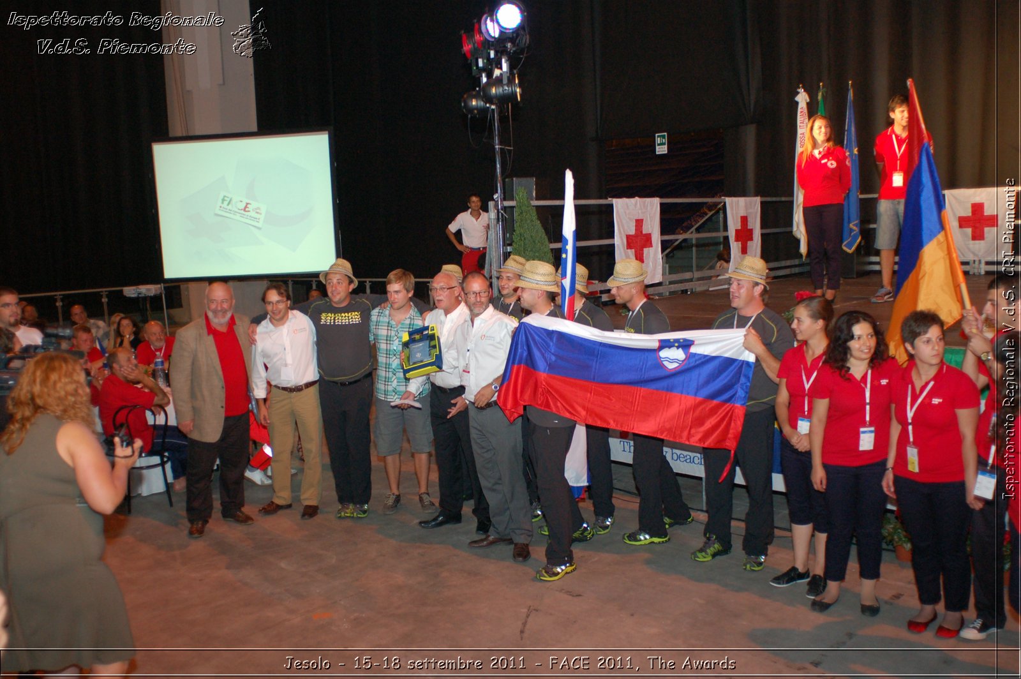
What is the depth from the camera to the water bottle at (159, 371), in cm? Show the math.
Edges: (157, 355), (162, 387)
Actual size across the view ≈ 30.7 cm
Size in the image = √((162 - 157)² + (387 - 355)²) = 32 px
Focal length ≈ 800 px
Depth = focal length × actual size / size in the image = 800 × 30.7 / 32 = 767.5 cm
